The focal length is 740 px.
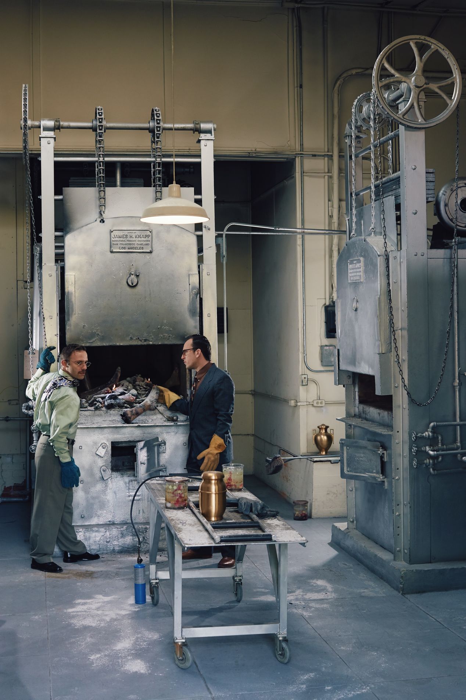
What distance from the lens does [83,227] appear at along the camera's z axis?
584 centimetres

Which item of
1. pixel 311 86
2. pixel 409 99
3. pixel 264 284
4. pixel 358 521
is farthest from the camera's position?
pixel 264 284

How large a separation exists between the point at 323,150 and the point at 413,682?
4.92 m

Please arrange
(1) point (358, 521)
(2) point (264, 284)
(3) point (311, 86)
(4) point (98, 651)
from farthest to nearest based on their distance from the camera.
1. (2) point (264, 284)
2. (3) point (311, 86)
3. (1) point (358, 521)
4. (4) point (98, 651)

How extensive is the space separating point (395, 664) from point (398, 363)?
1.85 metres

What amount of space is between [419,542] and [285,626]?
1.42m

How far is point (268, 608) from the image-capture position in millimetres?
4500

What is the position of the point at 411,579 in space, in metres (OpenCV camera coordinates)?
(1.13, 1.45, 4.71)

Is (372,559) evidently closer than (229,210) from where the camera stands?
Yes

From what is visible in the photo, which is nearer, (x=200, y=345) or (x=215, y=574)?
(x=215, y=574)

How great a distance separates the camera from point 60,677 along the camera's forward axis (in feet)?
11.7

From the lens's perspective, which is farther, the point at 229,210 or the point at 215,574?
the point at 229,210

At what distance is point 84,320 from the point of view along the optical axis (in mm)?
5809

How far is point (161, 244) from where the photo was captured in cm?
593

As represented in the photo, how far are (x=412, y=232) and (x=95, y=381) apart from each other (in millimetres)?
3783

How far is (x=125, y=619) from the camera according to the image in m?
4.32

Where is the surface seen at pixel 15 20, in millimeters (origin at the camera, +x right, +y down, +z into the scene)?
(-1947, -2951, 6660)

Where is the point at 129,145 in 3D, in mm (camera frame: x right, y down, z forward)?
(-945, -1861, 6766)

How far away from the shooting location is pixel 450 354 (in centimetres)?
486

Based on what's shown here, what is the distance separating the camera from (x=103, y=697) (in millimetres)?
3365

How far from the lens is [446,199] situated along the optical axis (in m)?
4.99

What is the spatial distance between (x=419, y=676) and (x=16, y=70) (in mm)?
5820

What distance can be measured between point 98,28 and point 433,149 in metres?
3.34
